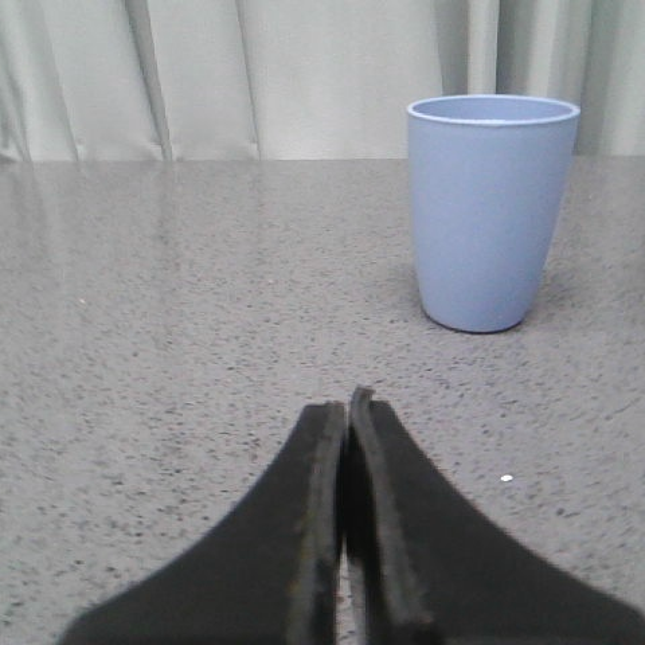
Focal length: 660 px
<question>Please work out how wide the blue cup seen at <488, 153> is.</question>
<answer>Around 6.6 cm across.</answer>
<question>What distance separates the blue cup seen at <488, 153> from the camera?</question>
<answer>The blue cup seen at <488, 153> sits about 27.4 cm away.</answer>
